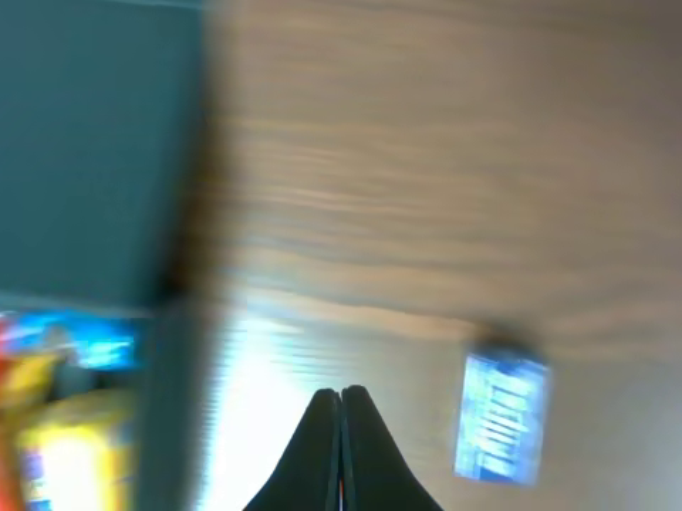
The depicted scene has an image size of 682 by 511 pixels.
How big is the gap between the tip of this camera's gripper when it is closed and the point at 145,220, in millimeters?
163

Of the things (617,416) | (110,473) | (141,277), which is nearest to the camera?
(141,277)

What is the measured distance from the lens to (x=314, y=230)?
27.9 centimetres

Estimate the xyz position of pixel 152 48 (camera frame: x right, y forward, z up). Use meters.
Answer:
(-0.103, 0.248, 0.113)

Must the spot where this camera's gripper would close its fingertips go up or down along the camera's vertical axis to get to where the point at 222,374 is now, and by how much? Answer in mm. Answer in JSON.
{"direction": "down", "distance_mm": 42}

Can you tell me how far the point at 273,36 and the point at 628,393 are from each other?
304 millimetres

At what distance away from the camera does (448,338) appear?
11.23 inches

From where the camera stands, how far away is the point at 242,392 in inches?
11.65

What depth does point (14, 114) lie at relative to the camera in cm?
23.6

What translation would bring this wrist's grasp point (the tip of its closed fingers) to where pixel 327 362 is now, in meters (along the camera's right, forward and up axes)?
(-0.007, 0.196, -0.033)

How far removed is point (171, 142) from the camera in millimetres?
232

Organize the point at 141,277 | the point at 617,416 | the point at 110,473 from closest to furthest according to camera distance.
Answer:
the point at 141,277 < the point at 110,473 < the point at 617,416

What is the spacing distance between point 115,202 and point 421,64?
0.595 feet

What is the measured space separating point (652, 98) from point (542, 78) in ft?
0.21

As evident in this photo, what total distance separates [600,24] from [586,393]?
0.22 metres

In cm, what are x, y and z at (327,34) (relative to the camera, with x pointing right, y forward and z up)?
(-0.8, 26.3, 12.7)

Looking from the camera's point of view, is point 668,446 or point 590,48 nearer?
point 590,48

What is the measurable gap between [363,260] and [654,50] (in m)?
0.20

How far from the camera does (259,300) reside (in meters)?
0.29

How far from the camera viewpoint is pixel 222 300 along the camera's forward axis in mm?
288

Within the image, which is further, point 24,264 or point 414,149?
point 414,149

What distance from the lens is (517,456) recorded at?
271 mm

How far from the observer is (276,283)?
0.935 feet

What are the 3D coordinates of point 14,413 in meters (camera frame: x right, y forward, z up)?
(-0.196, 0.272, -0.095)

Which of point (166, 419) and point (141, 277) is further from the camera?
point (166, 419)

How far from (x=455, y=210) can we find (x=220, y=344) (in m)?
0.17

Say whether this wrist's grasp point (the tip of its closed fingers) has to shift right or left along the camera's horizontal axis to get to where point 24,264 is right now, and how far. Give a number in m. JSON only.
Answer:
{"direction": "left", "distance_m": 0.147}
